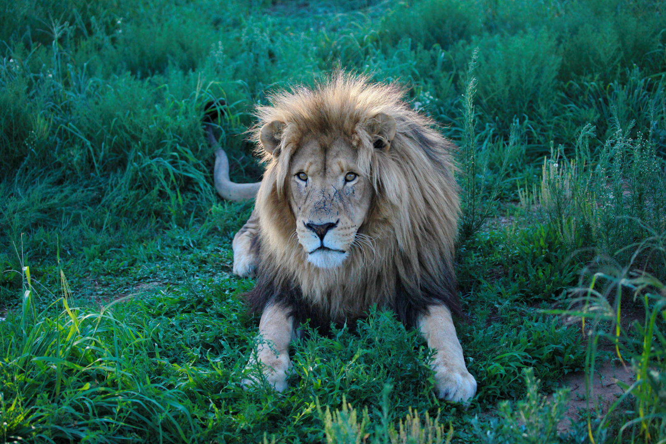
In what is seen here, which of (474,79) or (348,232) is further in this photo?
(474,79)

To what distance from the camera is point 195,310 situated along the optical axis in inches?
146

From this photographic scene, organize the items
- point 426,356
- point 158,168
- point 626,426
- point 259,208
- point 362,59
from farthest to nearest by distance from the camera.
point 362,59, point 158,168, point 259,208, point 426,356, point 626,426

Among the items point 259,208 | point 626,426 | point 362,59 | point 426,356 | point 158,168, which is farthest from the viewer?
point 362,59

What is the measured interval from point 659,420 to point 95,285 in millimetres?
3763

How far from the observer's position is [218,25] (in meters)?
8.07

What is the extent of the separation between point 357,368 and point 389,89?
68.6 inches

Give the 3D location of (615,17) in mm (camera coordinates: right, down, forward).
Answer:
(3065, -2222, 6164)

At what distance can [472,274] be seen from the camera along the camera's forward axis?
3.74 meters

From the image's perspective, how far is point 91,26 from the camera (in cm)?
727

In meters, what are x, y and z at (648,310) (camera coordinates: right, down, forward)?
(1.62, 0.45, 2.91)

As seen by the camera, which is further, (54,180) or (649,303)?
(54,180)

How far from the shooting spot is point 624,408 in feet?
7.92

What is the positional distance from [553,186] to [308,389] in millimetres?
2129

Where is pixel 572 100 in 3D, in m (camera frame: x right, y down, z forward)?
(2.38, -1.21, 5.66)

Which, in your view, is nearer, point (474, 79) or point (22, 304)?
point (22, 304)

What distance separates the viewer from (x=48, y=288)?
4184 mm

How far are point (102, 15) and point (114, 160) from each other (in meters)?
2.86

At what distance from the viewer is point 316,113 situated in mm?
3055

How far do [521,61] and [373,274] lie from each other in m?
3.57

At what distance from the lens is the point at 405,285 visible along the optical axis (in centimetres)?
318

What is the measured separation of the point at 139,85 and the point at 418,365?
15.5 ft

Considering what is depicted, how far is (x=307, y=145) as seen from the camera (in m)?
3.05
